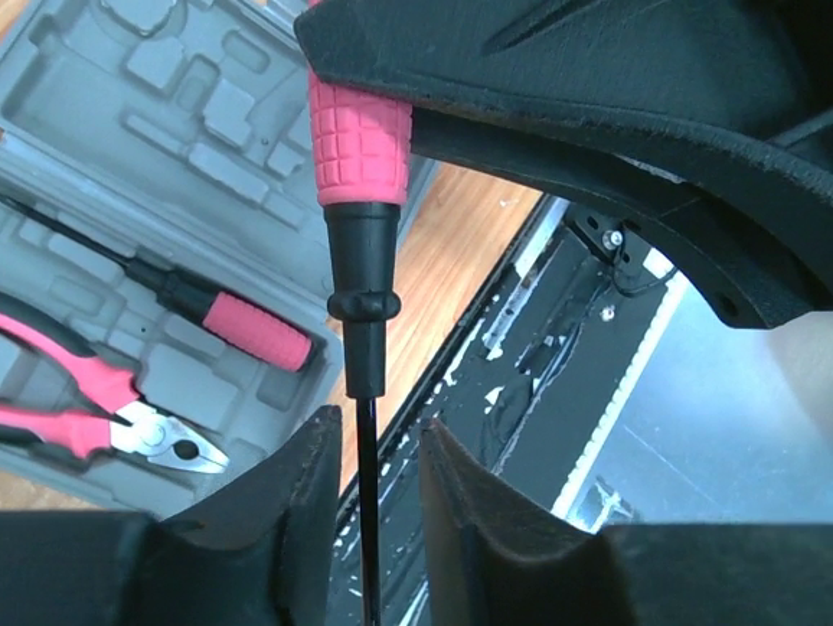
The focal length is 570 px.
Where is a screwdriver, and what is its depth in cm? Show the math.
Position in the image: (188, 294)
Opposite edges: (28, 204), (306, 360)
Apparent size = √((306 − 28)² + (360 − 204)²) = 319 px
Actual size ≈ 14.5 cm
Distance = focal length × actual size / apparent size = 570 × 14.5 / 319 = 25.9 cm
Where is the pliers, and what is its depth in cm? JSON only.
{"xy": [136, 429], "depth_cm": 25.9}
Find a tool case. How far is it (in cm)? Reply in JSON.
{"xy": [152, 116], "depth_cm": 27.8}
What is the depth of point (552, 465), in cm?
37.3
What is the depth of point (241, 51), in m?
0.293
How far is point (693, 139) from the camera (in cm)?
8.9
